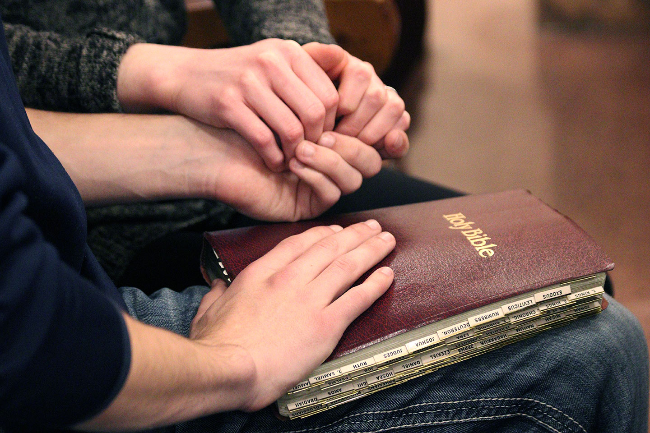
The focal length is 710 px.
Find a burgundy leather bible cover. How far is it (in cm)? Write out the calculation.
Position in the image: (442, 258)
Endpoints: (205, 274), (598, 248)
Size in the image = √((598 − 205)² + (274 − 248)²) = 394 px
True size ≈ 22.0 cm
Distance = focal length × true size / size in the image = 710 × 22.0 / 394 = 39.6 cm
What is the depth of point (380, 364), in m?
0.36
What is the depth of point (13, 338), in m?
0.27
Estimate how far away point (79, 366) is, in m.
0.28
